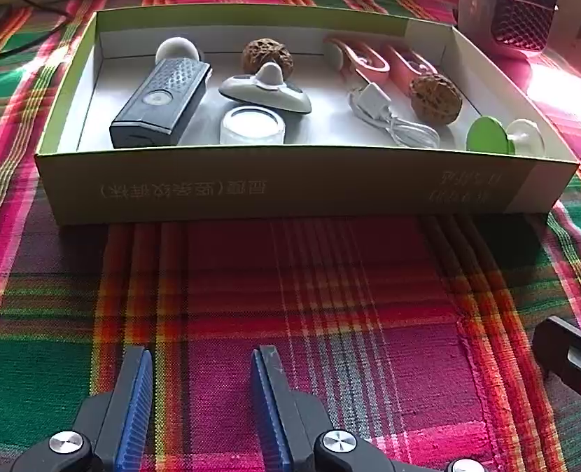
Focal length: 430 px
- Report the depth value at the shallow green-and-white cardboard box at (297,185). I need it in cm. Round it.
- It's roughly 16 centimeters from the lens.
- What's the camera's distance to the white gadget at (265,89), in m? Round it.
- 0.19 meters, roughly.
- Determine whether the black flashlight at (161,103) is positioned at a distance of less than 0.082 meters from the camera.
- no
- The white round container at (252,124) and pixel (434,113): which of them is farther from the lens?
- It's pixel (434,113).
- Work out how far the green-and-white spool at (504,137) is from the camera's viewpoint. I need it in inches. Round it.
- I'd estimate 7 inches.
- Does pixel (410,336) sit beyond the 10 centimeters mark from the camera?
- yes
